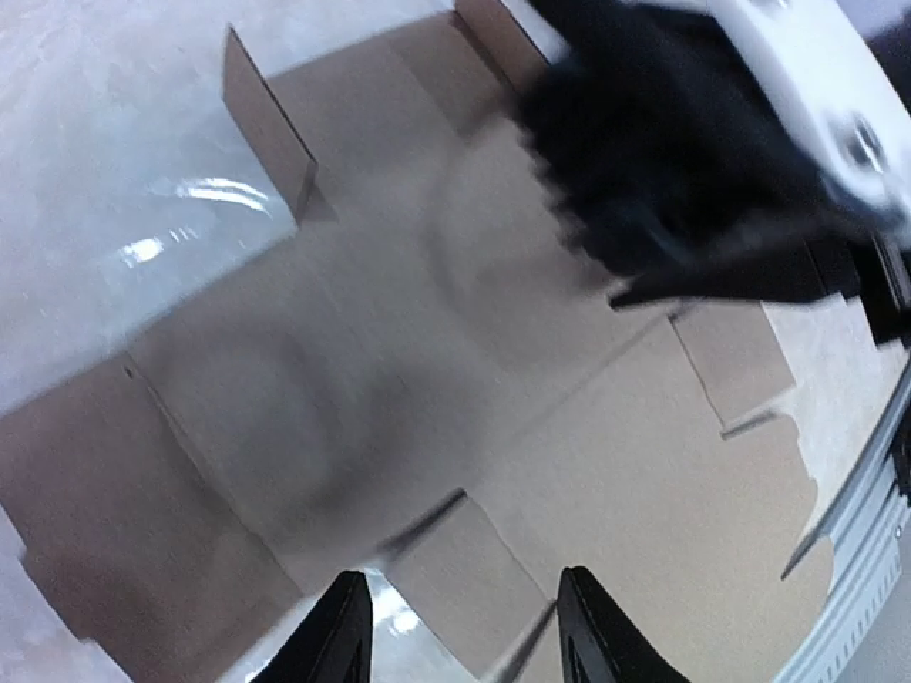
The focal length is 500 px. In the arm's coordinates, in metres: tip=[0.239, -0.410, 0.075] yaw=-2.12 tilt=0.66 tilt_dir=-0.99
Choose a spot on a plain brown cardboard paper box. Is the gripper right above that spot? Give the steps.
Plain brown cardboard paper box: at (419, 349)
Going straight down, the gripper lands at: (397, 522)
Error right in the image ≈ 0.009 m
Error up in the image ≈ 0.058 m
Image right, in the arm's axes = (cos(yaw), sin(yaw)) = (cos(-2.12), sin(-2.12)) = (-0.522, -0.853)
Image up, in the arm's axes = (-sin(yaw), cos(yaw)) = (0.853, -0.522)
Move = error right × image right + error up × image up = 0.009 × (-0.522, -0.853) + 0.058 × (0.853, -0.522) = (0.045, -0.038) m
Target = tip + move = (0.239, -0.410) + (0.045, -0.038) = (0.284, -0.448) m
Length of the move = √(0.045² + (-0.038)²) = 0.059 m
Lined up (within 0.02 m)? 0.059 ≥ 0.02, so no
